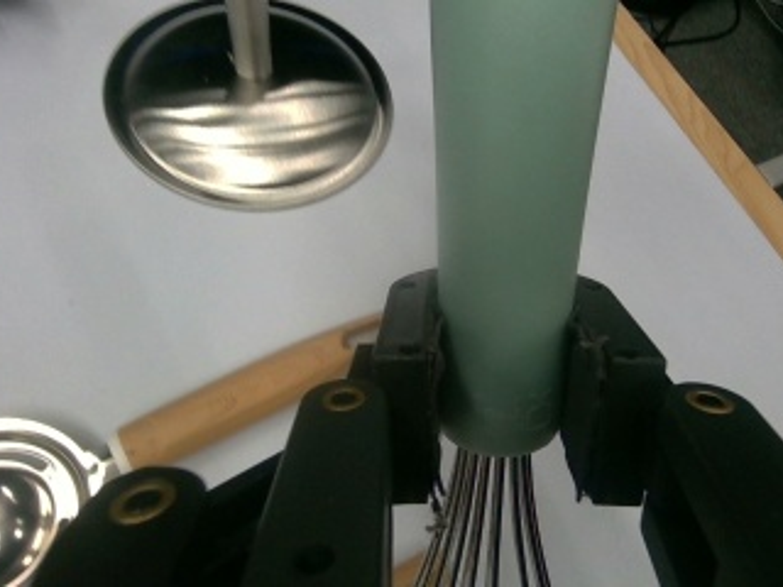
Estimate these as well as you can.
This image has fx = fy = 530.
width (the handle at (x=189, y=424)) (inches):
0.8
